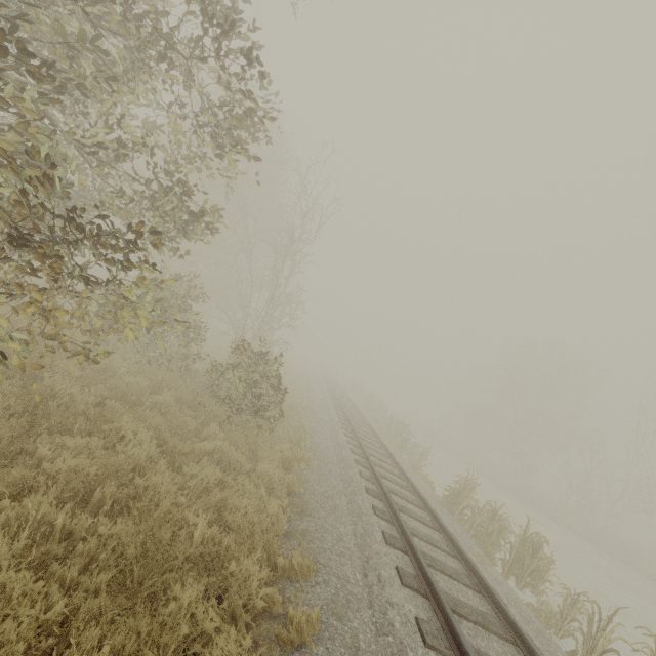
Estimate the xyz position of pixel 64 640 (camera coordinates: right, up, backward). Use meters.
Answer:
(-2.13, -2.52, -2.64)

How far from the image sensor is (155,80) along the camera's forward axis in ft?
16.2

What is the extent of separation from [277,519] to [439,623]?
8.94 ft

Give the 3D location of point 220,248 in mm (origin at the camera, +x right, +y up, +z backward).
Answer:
(-7042, 5222, -21562)

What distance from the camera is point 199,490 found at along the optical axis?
5289mm

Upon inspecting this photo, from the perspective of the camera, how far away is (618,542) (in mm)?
32750

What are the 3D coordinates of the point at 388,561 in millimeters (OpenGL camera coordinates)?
(1004, -3841, -5402)

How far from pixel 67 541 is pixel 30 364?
1.83 m

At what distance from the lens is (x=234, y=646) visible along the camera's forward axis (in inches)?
115

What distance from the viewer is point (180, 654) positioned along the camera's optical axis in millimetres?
2971

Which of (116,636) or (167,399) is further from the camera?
(167,399)

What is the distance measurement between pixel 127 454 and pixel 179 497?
100 cm

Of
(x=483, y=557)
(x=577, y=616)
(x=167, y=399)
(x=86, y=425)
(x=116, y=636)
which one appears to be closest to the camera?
(x=116, y=636)

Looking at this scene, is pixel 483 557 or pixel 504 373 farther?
pixel 504 373

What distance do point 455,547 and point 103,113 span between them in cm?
1094

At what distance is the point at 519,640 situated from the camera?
498 centimetres

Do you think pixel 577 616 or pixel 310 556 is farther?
pixel 577 616

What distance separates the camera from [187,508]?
4.80m

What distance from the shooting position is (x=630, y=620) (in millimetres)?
12930

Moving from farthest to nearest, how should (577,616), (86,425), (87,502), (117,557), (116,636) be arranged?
(577,616), (86,425), (87,502), (117,557), (116,636)
